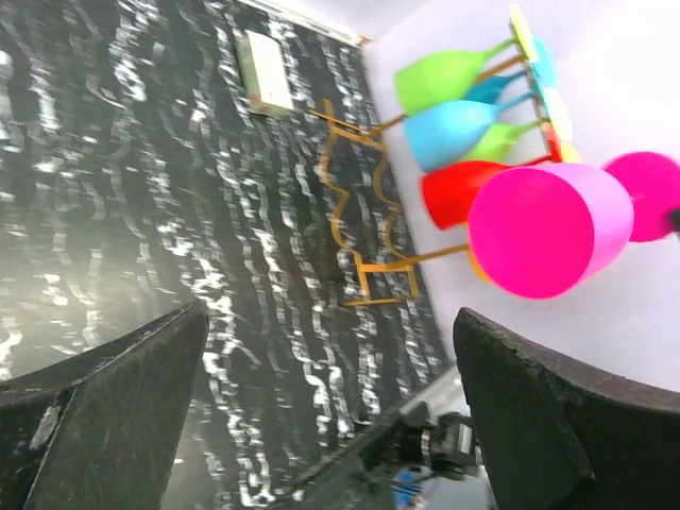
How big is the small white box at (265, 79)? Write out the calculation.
Physical size ≈ 12.2 cm
Edges: (255, 33), (273, 116)
Size in the image = sqrt((273 - 255)^2 + (116 - 33)^2) = 85 px
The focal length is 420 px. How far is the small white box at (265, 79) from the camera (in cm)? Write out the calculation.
Depth = focal length * physical size / size in the image = 420 * 12.2 / 85 = 60.3 cm
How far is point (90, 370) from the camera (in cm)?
8.4
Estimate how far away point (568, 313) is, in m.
0.746
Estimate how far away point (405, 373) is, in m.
0.745
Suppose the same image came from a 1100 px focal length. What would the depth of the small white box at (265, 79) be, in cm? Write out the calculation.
Depth = focal length * physical size / size in the image = 1100 * 12.2 / 85 = 157.9 cm
